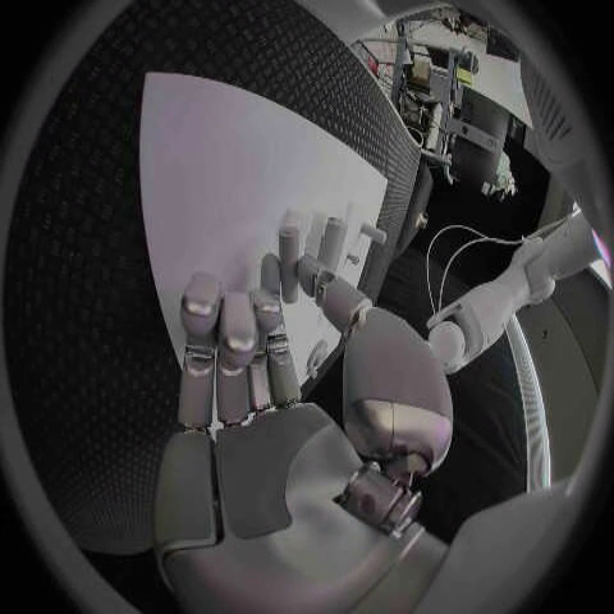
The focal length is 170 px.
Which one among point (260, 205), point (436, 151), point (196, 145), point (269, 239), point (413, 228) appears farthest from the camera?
point (413, 228)

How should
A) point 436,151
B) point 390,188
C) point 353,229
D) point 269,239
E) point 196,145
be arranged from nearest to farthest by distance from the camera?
1. point 196,145
2. point 269,239
3. point 353,229
4. point 390,188
5. point 436,151

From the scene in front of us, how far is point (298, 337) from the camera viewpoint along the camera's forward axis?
0.870 feet

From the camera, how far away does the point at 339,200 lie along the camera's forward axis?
0.192 metres

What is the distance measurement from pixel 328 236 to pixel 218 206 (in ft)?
0.346

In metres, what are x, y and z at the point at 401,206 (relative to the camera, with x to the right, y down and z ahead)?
(0.320, -0.260, 0.475)

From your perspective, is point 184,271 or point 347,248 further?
point 347,248

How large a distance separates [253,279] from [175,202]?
0.266 ft

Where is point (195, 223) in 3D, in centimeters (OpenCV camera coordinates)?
(-6.4, -4.0, 8.7)

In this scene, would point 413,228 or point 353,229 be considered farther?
point 413,228

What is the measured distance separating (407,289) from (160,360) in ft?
6.677

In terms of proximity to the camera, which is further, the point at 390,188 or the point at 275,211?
the point at 390,188

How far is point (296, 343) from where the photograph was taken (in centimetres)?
26.8

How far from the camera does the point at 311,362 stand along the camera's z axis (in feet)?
1.131

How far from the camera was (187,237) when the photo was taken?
87 millimetres

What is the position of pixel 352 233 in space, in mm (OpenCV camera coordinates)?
(78, -91, 254)

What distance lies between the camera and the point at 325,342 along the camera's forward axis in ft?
1.192

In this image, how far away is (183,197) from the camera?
7.5cm

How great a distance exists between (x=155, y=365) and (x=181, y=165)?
0.113 metres

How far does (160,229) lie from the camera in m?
0.072

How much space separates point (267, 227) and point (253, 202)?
0.022 meters

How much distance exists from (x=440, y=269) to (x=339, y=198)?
2.586 m

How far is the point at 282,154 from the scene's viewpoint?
0.360ft
